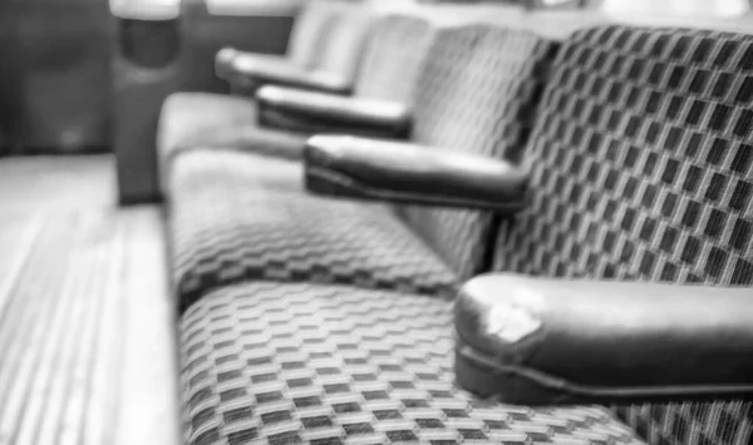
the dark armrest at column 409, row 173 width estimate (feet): 0.3
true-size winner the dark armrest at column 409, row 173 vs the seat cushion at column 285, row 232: seat cushion
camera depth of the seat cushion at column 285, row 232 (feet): 6.0
